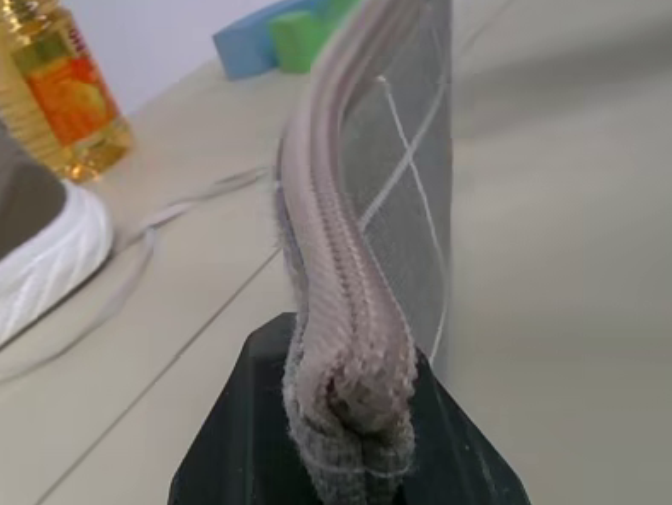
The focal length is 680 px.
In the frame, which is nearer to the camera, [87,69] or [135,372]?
[135,372]

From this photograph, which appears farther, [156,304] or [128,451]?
[156,304]

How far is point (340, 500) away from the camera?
59mm

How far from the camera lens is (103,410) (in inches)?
10.26

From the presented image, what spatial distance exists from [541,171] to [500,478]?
0.830ft

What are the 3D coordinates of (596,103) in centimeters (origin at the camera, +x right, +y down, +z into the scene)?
(12.3, -7.1, 33.9)

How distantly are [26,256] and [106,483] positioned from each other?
16.7 cm

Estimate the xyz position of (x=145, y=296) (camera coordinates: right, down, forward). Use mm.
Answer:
(-97, 22, 335)

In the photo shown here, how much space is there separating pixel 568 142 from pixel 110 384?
227mm

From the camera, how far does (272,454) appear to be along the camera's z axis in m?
0.062

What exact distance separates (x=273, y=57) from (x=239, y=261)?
0.364m

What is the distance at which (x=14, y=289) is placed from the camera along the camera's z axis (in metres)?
0.336

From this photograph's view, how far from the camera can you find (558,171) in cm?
29.5

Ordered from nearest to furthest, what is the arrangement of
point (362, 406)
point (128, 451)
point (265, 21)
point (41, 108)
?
point (362, 406) < point (128, 451) < point (41, 108) < point (265, 21)

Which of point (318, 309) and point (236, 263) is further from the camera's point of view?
point (236, 263)

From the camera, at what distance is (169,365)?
272mm

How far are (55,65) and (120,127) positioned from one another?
2.97 inches

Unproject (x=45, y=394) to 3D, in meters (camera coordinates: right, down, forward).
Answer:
(-0.129, 0.064, 0.286)

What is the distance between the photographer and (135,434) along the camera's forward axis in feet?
0.787

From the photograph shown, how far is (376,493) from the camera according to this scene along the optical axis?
0.197 ft

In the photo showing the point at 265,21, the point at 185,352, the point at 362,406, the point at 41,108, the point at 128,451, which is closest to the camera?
the point at 362,406

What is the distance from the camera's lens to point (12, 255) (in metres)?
0.339

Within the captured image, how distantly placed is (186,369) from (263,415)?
0.209 meters
